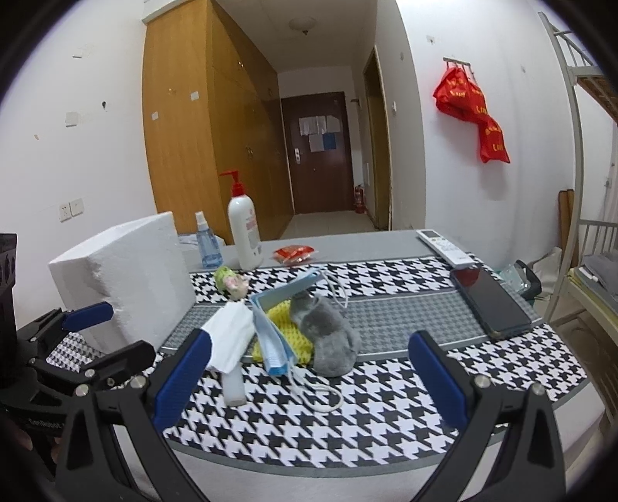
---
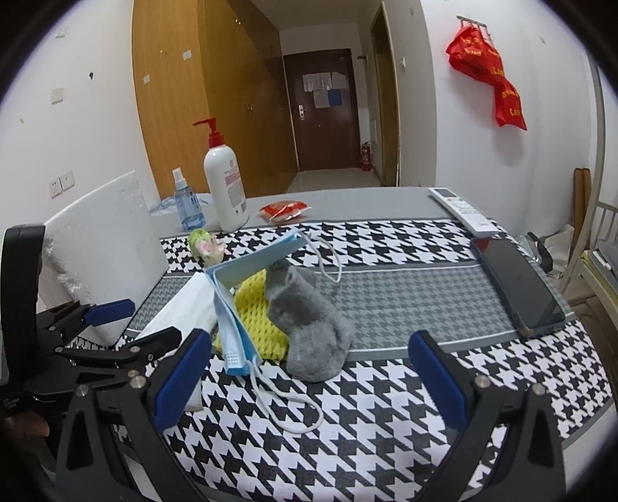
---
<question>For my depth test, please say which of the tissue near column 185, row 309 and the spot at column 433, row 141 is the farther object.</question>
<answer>spot at column 433, row 141</answer>
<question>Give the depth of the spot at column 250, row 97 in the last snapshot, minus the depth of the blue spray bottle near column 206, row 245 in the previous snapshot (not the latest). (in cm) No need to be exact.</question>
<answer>119</answer>
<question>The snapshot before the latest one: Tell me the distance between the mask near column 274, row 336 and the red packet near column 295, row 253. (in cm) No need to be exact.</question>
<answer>25</answer>
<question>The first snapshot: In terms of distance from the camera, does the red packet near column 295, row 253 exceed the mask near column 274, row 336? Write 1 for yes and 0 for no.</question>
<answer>1</answer>
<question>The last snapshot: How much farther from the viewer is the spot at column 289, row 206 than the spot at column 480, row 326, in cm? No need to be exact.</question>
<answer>21</answer>
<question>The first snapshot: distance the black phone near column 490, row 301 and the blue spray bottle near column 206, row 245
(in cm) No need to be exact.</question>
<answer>54</answer>
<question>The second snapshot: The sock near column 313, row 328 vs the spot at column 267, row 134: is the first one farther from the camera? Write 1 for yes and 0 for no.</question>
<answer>0</answer>
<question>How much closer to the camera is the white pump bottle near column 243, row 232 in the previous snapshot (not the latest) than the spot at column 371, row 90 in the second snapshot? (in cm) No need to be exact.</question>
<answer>199</answer>
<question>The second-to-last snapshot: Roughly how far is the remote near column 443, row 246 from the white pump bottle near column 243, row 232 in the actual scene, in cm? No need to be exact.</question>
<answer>40</answer>
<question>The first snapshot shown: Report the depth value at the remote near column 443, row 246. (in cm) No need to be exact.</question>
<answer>42</answer>
